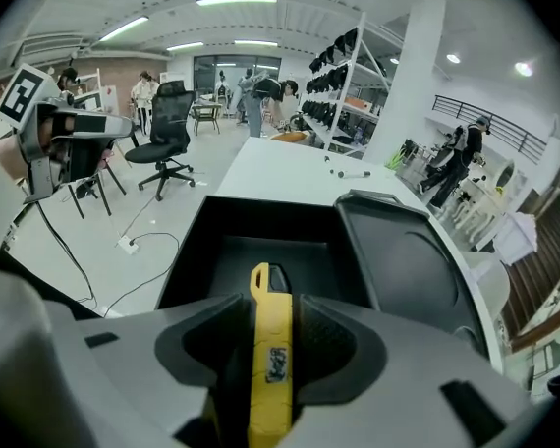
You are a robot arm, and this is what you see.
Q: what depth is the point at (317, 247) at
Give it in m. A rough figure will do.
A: 0.18 m.
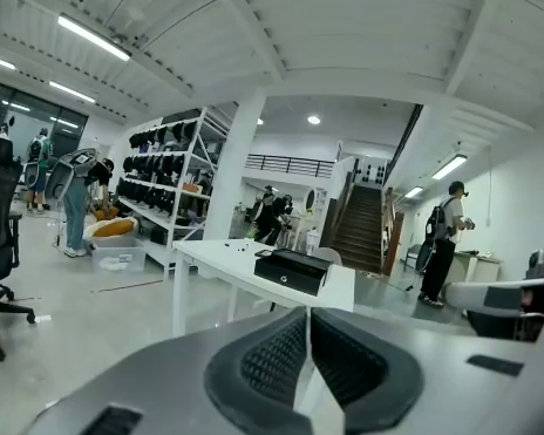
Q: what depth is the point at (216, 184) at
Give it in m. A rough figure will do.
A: 2.31 m.
